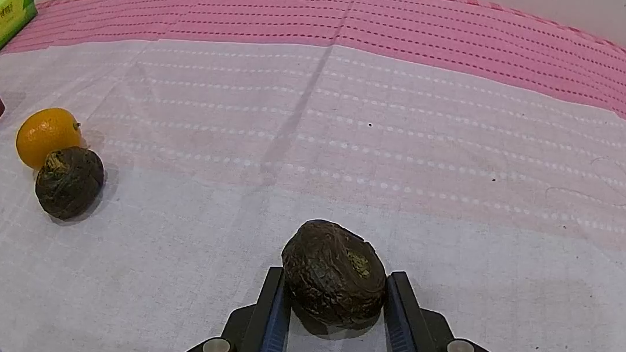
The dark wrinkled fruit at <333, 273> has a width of 37 millimetres.
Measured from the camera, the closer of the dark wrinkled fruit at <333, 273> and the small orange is the dark wrinkled fruit.
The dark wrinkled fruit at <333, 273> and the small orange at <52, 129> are 158 millimetres apart.
